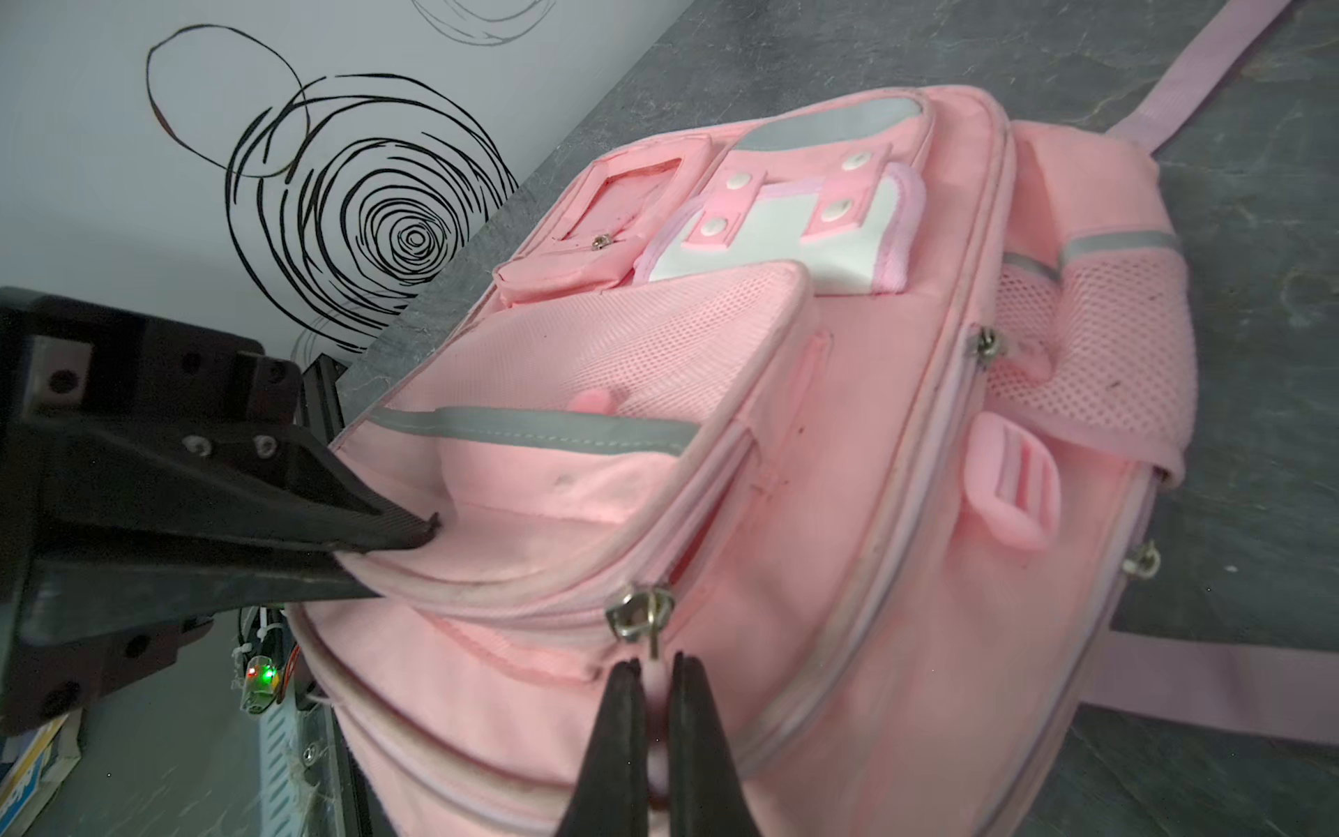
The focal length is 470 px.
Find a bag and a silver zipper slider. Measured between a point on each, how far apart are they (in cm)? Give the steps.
Bag: at (694, 411), depth ≈ 12.3 cm
Silver zipper slider: at (639, 612), depth ≈ 9.5 cm
Gap across the image ≈ 4.1 cm
Depth gap = 12.3 − 9.5 = 2.8 cm
Straight-line distance = √(gap across the image² + depth gap²) = √(4.1² + 2.8²) = 5.0 cm
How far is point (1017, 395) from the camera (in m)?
0.150
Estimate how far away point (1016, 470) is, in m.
0.128
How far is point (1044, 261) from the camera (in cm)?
17.7
